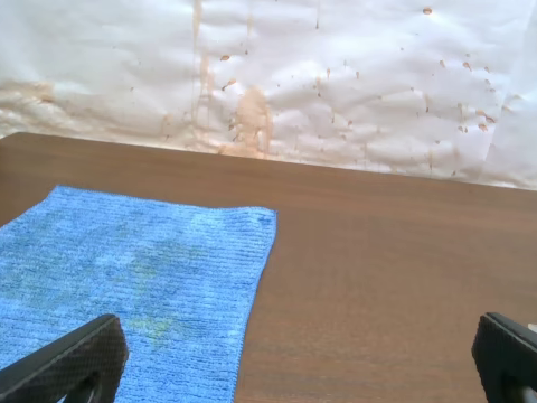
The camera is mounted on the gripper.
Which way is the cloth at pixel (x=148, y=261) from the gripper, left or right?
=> left
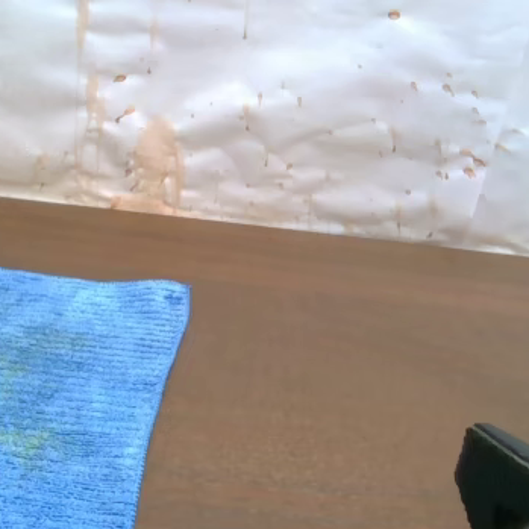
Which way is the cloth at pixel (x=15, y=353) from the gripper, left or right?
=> left
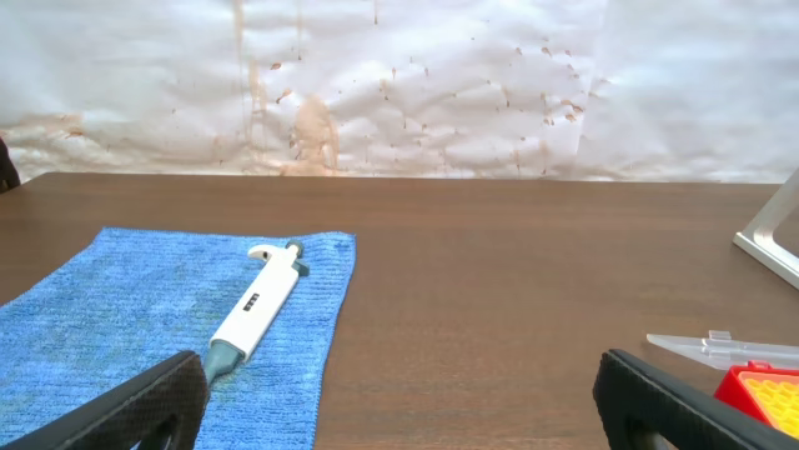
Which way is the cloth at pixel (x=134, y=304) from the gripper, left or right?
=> left
